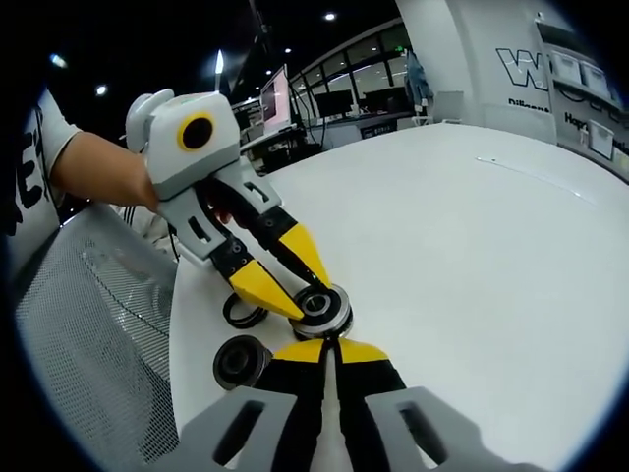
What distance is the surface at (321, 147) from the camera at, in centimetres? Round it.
About 241cm.

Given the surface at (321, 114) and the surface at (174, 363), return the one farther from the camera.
The surface at (321, 114).

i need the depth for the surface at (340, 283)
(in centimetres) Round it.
About 17cm.

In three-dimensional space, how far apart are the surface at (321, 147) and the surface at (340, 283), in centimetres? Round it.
About 255cm.

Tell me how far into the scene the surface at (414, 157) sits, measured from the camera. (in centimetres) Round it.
About 40cm.

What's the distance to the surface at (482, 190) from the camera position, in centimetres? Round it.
About 23cm.

